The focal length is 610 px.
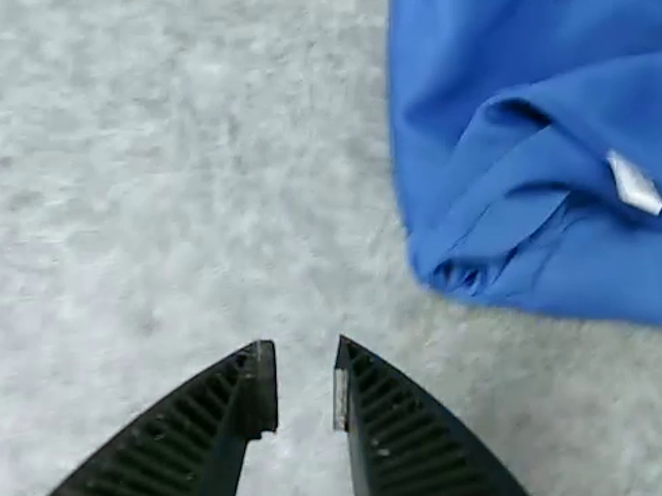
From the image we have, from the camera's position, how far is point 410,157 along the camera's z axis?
0.202 metres

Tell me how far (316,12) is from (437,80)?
4.6cm

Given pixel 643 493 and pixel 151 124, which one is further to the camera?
pixel 643 493

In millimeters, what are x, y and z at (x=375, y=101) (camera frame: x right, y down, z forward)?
(15, -50, 211)

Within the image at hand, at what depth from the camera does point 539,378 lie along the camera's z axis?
0.237 m

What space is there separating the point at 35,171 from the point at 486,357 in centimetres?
17.4

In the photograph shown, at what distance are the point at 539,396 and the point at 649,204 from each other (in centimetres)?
8.1

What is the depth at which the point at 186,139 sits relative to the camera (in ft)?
0.679

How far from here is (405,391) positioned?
113 millimetres

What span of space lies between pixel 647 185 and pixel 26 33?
0.211 meters

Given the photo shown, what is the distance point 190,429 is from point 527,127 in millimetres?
155

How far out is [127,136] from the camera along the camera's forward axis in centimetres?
20.5

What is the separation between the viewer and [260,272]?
0.718ft

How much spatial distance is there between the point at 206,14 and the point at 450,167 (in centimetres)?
9.4

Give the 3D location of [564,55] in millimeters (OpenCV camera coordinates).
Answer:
(79, -65, 215)

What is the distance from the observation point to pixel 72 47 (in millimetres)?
199

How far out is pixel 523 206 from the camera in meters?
0.199

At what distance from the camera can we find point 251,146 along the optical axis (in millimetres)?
209

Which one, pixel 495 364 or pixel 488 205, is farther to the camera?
pixel 495 364

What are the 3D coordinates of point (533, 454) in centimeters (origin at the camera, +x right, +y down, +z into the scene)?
(7.9, 8.1, 24.4)
